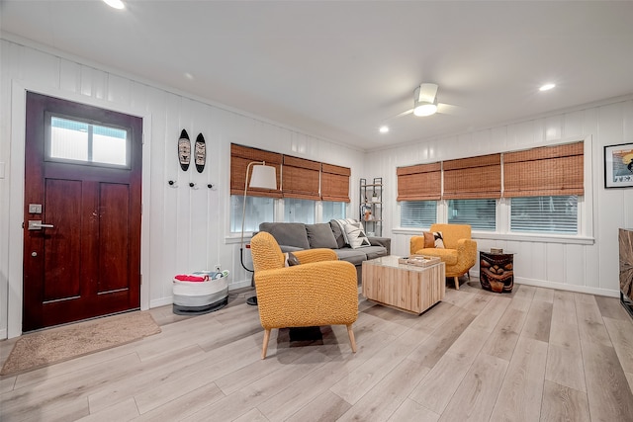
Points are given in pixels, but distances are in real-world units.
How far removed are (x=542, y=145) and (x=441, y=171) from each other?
139 centimetres

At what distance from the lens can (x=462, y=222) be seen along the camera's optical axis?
4.52 m

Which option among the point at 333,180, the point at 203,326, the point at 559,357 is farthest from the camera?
the point at 333,180

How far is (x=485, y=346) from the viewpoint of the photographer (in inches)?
80.7

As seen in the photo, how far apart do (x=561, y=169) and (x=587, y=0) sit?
2546mm

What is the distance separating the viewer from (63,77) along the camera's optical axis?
239 centimetres

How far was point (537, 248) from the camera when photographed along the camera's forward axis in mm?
3766

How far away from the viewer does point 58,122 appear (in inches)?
94.0

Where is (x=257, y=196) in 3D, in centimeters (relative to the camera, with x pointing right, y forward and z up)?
(-88, 384, 22)

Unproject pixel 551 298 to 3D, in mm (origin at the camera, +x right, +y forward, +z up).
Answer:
(2905, 3189, -1088)

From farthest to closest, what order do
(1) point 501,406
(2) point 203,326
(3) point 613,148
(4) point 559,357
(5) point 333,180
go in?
(5) point 333,180 → (3) point 613,148 → (2) point 203,326 → (4) point 559,357 → (1) point 501,406

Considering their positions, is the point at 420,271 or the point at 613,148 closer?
the point at 420,271

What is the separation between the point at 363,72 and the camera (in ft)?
8.70

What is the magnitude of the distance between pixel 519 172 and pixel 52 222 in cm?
571

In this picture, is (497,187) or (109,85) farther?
(497,187)

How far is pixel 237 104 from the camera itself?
3.46m

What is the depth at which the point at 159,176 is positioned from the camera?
292 cm

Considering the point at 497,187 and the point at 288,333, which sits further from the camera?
the point at 497,187

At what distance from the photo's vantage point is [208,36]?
2.15 meters

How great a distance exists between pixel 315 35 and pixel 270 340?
255 centimetres

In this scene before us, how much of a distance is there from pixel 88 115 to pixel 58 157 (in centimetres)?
49

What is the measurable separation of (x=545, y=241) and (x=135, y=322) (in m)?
5.20

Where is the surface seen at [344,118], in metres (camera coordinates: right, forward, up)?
(0.43, 3.90, 1.41)
